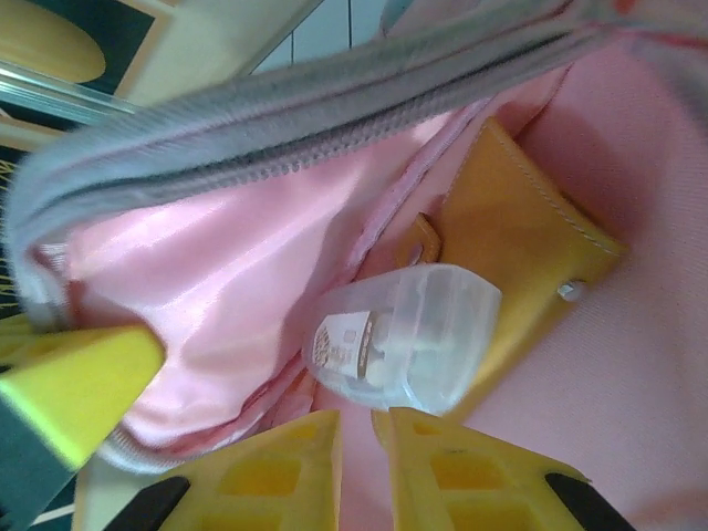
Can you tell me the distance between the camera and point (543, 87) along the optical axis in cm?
14.4

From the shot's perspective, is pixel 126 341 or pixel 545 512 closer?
pixel 545 512

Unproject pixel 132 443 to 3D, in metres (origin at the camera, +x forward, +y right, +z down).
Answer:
(0.153, -0.078, 0.061)

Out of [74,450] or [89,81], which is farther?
[89,81]

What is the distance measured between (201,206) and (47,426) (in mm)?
75

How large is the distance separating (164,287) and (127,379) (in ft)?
0.101

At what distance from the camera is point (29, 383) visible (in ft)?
0.386

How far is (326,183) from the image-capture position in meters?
0.147

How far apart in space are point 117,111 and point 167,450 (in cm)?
70.8

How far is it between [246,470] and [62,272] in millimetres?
87

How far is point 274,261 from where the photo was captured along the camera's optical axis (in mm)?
155

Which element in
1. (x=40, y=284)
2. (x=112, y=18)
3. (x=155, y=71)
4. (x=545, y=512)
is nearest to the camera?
(x=545, y=512)

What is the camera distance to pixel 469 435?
0.075 m

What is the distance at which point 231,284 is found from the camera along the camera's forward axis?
0.147 m

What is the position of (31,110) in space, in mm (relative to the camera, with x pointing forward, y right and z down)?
(648, -482, -240)

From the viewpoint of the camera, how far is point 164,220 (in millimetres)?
126

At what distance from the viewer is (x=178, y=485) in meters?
0.062

